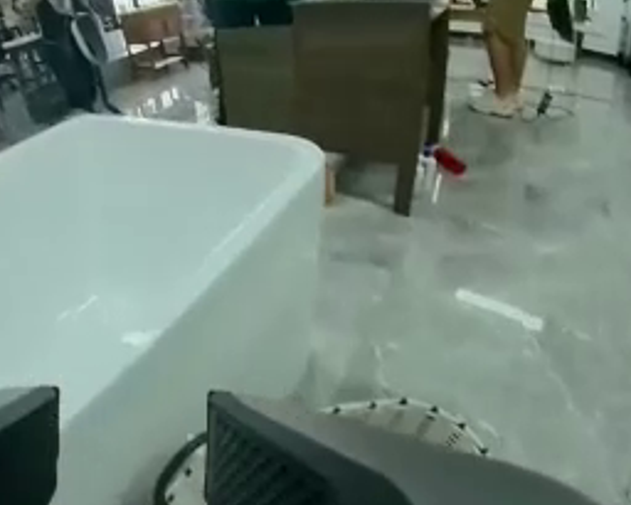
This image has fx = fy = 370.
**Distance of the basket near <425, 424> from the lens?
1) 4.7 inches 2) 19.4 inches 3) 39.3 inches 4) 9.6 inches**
2) 19.4 inches

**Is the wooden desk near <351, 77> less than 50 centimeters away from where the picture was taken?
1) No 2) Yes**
1) No

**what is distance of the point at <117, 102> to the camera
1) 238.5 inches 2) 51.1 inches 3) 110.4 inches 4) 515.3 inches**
3) 110.4 inches

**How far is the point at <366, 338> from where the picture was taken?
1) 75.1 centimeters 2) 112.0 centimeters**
2) 112.0 centimeters

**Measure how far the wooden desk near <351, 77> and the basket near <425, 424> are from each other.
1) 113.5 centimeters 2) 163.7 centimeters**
1) 113.5 centimeters

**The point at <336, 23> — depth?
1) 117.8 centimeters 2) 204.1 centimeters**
1) 117.8 centimeters

